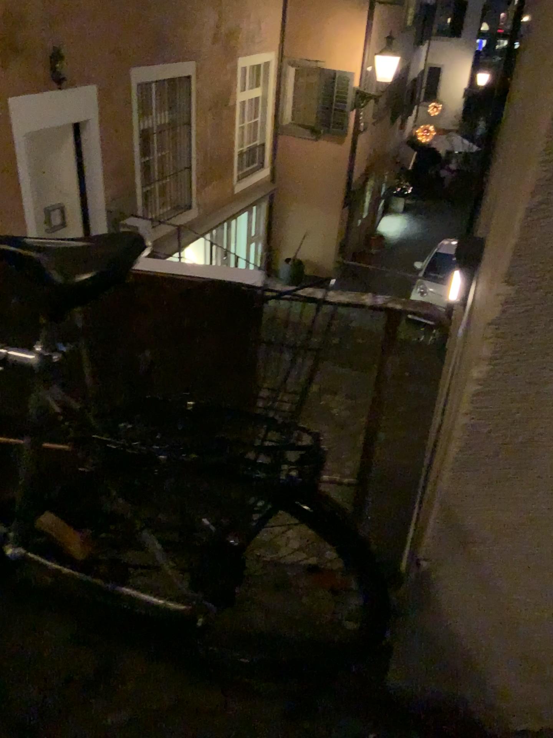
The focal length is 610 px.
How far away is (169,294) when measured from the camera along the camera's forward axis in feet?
3.90

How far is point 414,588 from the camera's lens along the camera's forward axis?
1.21 m

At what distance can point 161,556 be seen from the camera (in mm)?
1164

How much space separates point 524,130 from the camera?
93cm

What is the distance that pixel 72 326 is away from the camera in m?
1.25

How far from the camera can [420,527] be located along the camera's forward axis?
1135 mm

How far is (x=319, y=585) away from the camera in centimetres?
150

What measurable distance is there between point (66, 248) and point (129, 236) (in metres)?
0.09

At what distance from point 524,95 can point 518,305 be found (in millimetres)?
370

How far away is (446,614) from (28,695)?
36.4 inches

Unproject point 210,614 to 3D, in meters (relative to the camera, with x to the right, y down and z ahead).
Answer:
(-0.16, 0.63, 1.52)

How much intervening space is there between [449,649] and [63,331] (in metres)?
1.02

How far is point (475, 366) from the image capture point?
38.1 inches

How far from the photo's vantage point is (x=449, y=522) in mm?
1095

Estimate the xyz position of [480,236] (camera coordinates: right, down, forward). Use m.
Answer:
(0.61, -0.37, 1.83)

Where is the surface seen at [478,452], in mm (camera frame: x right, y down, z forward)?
(333, 150, 1005)
